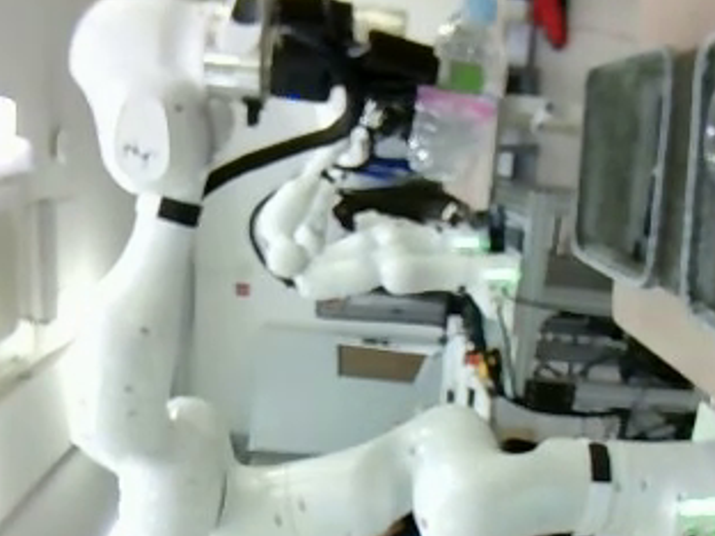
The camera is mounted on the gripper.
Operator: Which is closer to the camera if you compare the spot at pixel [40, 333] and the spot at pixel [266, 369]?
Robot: The spot at pixel [40, 333]
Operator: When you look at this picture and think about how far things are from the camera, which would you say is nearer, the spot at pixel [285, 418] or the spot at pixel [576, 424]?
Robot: The spot at pixel [576, 424]
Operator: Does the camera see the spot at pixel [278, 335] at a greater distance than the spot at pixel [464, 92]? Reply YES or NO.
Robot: YES
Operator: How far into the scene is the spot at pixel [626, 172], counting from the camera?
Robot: 0.96 m
